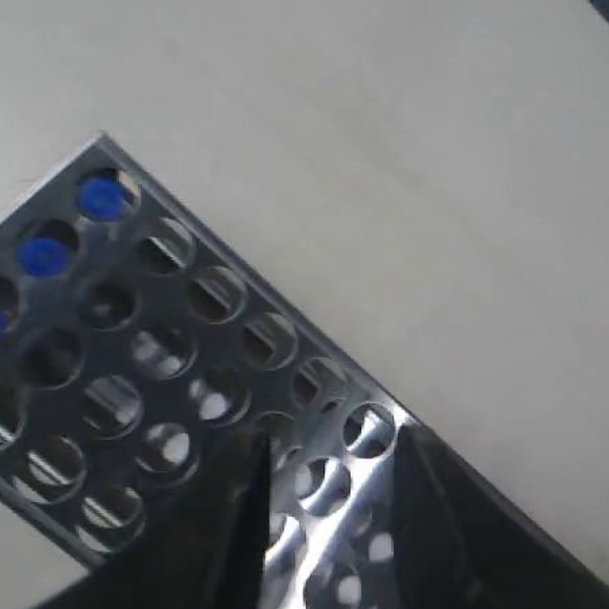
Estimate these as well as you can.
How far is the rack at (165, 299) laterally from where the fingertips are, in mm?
Left by 58 mm
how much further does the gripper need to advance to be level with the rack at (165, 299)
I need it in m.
0.116 m
